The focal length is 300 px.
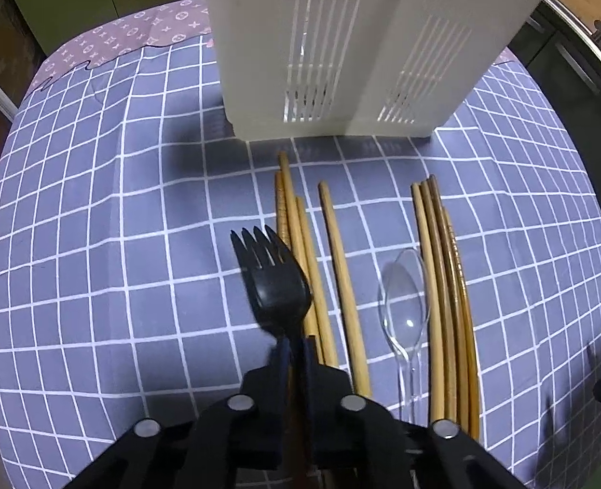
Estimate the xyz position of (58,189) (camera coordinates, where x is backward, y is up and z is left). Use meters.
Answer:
(-0.154, 0.043, 0.168)

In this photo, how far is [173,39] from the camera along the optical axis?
0.204 m

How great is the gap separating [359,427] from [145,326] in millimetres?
119

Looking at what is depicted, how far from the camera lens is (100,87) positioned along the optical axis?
7.23 inches

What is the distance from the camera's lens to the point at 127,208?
0.504ft

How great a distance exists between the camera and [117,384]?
12.4 cm

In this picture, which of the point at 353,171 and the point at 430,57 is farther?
the point at 353,171

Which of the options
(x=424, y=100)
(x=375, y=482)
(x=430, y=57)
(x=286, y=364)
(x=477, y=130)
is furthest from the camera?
(x=477, y=130)

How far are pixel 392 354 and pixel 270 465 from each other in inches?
4.05

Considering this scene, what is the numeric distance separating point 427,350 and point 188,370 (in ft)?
0.419

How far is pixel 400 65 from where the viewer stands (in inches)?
4.92

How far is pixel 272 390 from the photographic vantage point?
0.081 meters

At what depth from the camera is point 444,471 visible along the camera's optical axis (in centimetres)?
4.6

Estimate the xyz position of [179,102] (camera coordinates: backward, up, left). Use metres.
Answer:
(-0.179, 0.101, 0.083)

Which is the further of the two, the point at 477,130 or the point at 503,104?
the point at 503,104

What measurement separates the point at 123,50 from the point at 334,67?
0.220 metres

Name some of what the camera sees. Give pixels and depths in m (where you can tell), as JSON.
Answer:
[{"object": "white slotted utensil holder", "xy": [346, 48], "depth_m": 0.113}, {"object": "clear plastic spoon", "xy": [403, 303]}, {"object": "black plastic fork", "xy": [276, 276], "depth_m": 0.134}]

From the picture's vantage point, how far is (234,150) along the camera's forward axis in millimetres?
170
